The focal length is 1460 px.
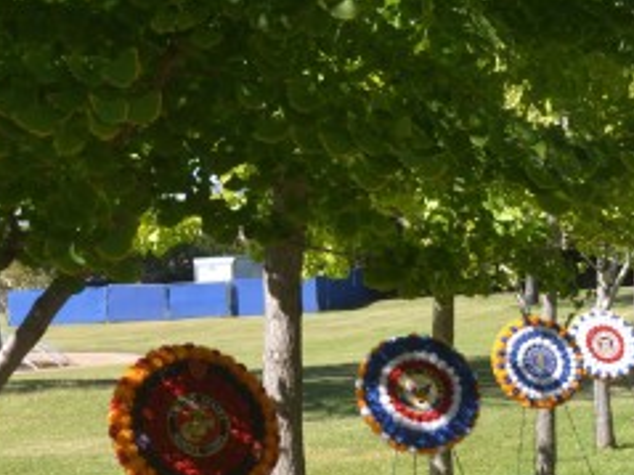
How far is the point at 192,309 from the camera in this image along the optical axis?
67.1 metres

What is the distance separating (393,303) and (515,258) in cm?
6121

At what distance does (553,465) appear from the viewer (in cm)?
1699

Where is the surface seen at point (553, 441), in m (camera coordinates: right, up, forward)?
(2.67, -2.33, 16.99)

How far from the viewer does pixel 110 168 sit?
5102mm

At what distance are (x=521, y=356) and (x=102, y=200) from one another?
437 inches

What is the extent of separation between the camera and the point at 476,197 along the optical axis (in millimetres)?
9301

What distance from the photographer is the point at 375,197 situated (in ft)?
29.3

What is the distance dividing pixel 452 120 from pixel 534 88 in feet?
8.49

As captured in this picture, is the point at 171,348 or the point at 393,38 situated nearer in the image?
the point at 393,38

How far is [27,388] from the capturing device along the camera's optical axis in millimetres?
32071

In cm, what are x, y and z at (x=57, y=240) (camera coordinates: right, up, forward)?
(-96, -1, 533)

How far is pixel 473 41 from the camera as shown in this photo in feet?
24.2

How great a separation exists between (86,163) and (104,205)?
1.30 ft

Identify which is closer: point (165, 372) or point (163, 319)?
point (165, 372)

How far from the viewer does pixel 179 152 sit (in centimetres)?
576

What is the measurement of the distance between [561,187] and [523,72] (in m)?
1.99

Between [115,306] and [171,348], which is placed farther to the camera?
[115,306]

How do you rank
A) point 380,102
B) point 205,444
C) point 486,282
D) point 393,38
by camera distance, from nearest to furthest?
point 380,102, point 393,38, point 205,444, point 486,282

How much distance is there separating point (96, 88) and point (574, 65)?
4.60m

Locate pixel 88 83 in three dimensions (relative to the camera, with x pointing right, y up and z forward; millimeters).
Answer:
(-721, 488, 4587)

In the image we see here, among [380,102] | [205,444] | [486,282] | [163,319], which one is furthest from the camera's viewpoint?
[163,319]

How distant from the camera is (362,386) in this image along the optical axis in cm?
1252
